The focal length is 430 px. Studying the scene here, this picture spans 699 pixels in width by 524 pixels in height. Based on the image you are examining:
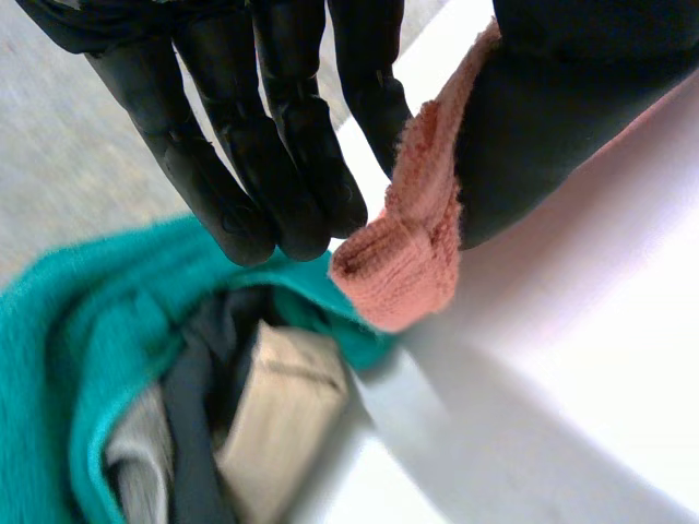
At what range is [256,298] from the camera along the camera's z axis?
11.95 inches

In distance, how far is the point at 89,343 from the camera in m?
0.249

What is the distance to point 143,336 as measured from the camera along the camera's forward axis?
0.844 ft

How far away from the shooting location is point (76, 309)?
0.853 feet

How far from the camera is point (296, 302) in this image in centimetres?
31.8
